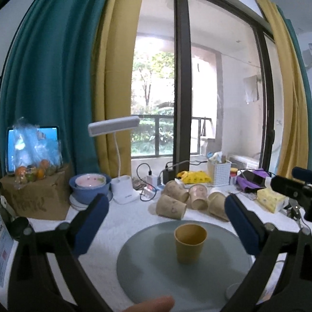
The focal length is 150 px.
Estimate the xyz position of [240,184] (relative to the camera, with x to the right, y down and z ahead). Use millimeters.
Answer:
(377, 127, 580)

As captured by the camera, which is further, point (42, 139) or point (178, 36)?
point (178, 36)

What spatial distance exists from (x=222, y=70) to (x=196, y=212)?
111.9 cm

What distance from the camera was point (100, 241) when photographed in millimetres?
307

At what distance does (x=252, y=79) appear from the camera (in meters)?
1.00

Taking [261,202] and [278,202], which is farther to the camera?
[261,202]

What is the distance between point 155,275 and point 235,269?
0.17 m

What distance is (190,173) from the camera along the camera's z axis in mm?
627

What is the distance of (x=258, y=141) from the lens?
3.569 ft

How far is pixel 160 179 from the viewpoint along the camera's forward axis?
0.61m

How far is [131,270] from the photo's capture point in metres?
0.23

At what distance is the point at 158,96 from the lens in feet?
3.03

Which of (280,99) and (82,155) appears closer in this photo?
(82,155)

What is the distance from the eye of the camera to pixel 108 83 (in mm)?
487

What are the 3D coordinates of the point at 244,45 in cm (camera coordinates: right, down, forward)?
(80.8, -104.8, 90.8)

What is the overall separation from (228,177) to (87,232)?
2.204 feet

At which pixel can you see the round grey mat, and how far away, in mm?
[150, 271], 231 mm

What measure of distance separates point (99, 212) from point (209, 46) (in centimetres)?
132.1
